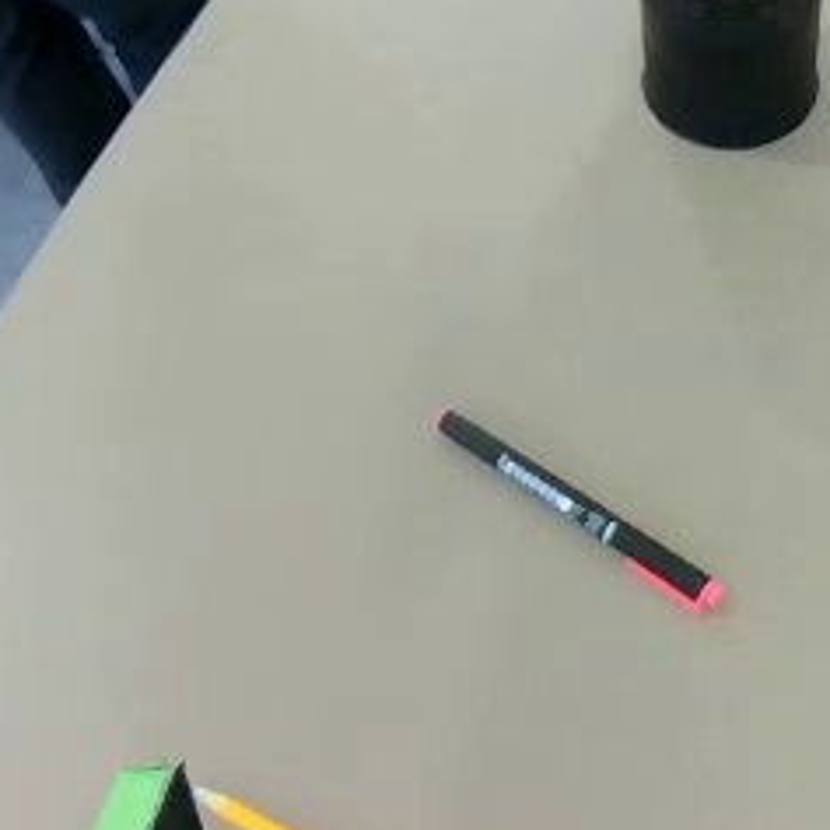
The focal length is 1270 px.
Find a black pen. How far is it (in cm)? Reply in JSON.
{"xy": [653, 562], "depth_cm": 47.8}
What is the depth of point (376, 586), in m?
0.497
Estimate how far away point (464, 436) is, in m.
0.510
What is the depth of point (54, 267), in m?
0.584
